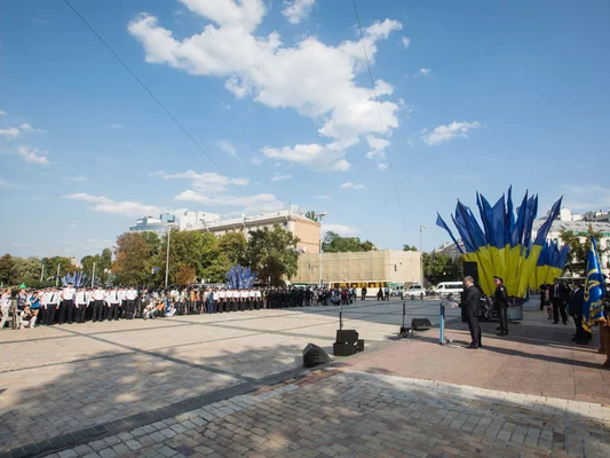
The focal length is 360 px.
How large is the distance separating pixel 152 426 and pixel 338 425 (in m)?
2.35

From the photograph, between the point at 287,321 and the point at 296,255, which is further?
the point at 296,255

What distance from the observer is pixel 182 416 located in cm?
497

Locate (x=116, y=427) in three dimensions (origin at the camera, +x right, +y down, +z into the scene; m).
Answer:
(-2.40, 2.53, 4.65)

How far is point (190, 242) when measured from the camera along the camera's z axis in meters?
60.2

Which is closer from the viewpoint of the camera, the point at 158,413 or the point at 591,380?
the point at 158,413

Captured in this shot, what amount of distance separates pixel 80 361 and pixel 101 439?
17.4 feet

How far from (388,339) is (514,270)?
35.9 feet

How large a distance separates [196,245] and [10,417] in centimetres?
5773

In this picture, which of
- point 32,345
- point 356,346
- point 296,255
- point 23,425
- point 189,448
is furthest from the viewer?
point 296,255

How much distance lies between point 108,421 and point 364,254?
65.7 m

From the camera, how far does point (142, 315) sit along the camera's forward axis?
69.9 feet

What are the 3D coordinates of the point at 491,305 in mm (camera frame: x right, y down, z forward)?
(8927, 3665, 17257)

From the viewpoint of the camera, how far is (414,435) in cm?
424

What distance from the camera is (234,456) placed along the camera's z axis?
3830mm

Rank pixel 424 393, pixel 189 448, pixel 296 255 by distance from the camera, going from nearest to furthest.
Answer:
pixel 189 448, pixel 424 393, pixel 296 255

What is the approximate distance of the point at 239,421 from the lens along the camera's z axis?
15.7 ft

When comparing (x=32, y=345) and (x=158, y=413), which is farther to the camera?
(x=32, y=345)

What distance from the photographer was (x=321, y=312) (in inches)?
1018

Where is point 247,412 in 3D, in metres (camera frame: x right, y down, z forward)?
(-0.80, 2.57, 5.09)

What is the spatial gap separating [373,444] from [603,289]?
7.92 metres

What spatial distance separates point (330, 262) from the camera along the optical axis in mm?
72237

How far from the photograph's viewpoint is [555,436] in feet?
13.6
